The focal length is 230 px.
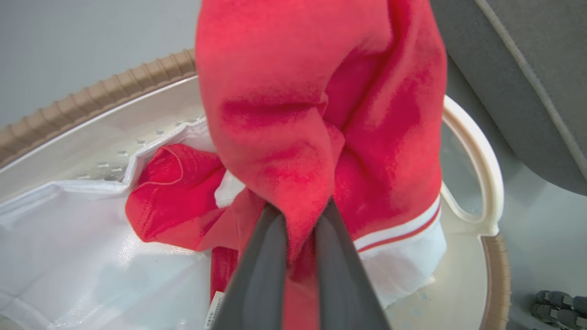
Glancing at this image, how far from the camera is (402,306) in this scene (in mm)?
176

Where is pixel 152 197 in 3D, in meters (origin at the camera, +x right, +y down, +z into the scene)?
(-0.096, 0.028, 0.150)

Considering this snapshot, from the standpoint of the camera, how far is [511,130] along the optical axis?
289 millimetres

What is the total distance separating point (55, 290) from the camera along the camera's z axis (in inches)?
5.19

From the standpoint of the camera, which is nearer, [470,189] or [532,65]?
[470,189]

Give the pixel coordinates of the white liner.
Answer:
(69, 256)

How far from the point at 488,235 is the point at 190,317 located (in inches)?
8.75

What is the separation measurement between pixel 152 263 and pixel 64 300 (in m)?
0.056

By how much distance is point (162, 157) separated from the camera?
149mm

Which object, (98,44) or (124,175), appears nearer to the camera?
(124,175)

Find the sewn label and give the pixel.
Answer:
(215, 309)

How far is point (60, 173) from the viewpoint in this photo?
0.110 metres

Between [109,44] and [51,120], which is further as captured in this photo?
[109,44]

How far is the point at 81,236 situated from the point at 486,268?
266 millimetres

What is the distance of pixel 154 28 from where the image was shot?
0.258 meters

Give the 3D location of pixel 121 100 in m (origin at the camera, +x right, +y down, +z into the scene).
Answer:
(-0.080, -0.026, 0.101)

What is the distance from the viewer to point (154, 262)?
0.577 ft

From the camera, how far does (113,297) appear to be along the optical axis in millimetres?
159

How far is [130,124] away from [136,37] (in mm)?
206
